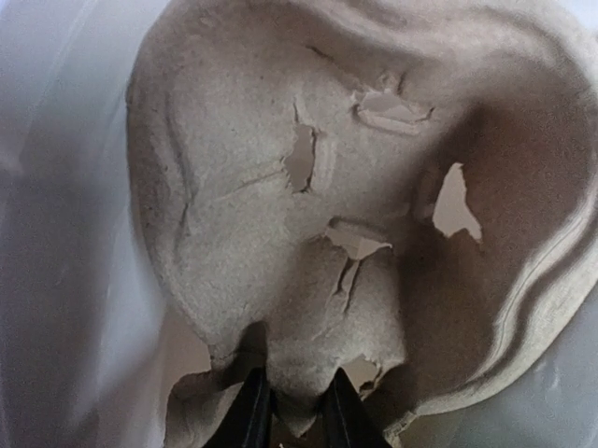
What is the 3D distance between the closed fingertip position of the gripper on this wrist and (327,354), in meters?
0.025

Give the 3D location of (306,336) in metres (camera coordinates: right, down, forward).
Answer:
(0.002, 0.030, 0.078)

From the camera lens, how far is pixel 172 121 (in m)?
0.062

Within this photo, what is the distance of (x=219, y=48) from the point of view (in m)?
0.057

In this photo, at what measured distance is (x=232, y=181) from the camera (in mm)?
72

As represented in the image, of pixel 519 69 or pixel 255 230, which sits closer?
pixel 519 69

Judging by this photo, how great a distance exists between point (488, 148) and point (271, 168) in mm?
52

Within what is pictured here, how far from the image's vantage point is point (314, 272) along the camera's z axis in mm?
83

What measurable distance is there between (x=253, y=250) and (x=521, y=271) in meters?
0.064

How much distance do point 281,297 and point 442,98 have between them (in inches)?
2.47

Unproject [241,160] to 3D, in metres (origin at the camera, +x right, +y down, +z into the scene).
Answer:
(-0.012, -0.013, 0.070)

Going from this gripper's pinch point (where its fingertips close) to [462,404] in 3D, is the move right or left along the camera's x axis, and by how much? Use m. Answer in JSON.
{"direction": "right", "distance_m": 0.043}

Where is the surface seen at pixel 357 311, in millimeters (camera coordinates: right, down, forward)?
(16, 24, 81)

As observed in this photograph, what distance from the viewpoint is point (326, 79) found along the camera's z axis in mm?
63

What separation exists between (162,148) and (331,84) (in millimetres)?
39

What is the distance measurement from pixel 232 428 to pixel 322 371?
2.8 centimetres

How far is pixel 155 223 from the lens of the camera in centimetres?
6.9

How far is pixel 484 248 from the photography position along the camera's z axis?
0.067 m

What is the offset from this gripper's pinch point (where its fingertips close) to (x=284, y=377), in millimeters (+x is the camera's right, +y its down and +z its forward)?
(-4, -10, -16)

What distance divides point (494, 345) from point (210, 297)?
0.071 metres

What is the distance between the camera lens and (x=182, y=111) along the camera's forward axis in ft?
0.201

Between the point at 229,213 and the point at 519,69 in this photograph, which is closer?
the point at 519,69

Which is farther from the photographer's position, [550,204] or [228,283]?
[228,283]

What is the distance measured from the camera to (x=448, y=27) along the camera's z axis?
0.048 metres
